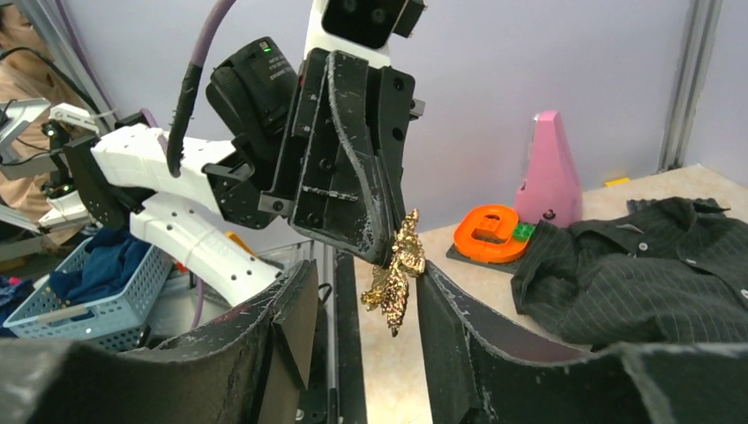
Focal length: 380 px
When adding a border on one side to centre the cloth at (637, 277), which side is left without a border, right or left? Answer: Left
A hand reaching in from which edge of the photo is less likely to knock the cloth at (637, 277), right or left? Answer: Left
